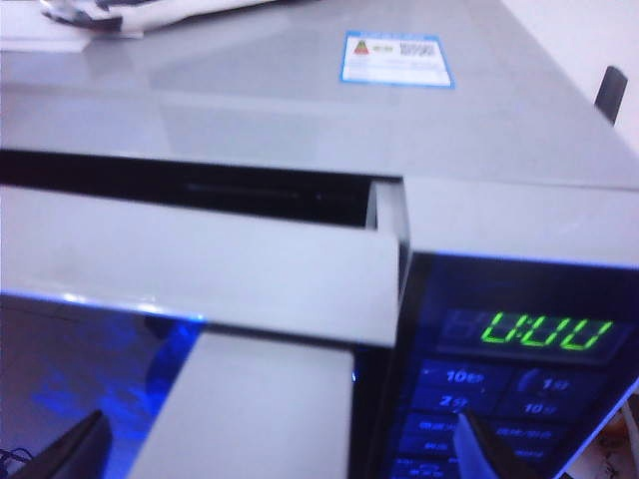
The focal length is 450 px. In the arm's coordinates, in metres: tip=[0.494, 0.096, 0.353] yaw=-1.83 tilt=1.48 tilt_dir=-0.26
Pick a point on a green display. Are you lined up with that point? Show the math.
Green display: pixel (548, 332)
Spot straight below the gripper: (282, 414)
Offset right in the image ≈ 0.068 m
Offset up in the image ≈ 0.031 m
Image right, in the arm's axes = (cos(yaw), sin(yaw)) = (cos(-1.83), sin(-1.83)) = (-0.256, -0.967)
Image up, in the arm's axes = (-sin(yaw), cos(yaw)) = (0.967, -0.256)
Move = offset right × image right + offset up × image up = 0.068 × (-0.256, -0.967) + 0.031 × (0.967, -0.256) = (0.013, -0.074) m
New position = tip + move = (0.494, 0.096) + (0.013, -0.074) = (0.507, 0.022) m
Length of the move = √(0.013² + (-0.074)²) = 0.075 m
Lined up (within 0.02 m)? 0.075 ≥ 0.02, so no
